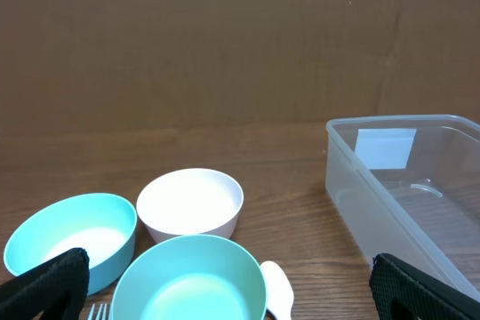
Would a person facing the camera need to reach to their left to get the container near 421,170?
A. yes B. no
A. yes
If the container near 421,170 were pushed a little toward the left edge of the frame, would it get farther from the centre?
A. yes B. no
B. no
